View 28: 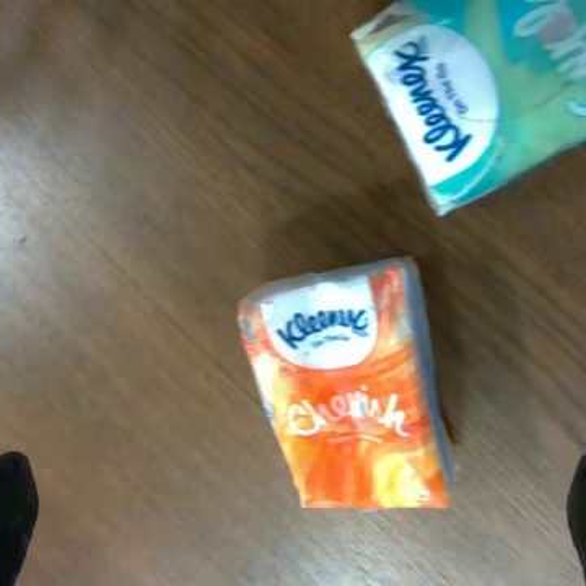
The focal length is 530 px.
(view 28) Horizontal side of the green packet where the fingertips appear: left
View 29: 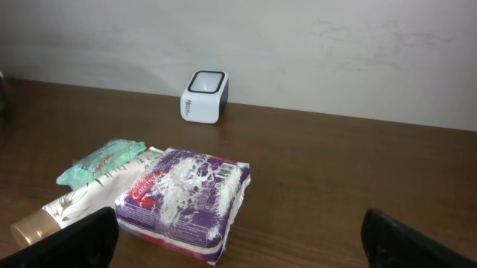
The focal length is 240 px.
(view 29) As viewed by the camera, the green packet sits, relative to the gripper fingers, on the left.
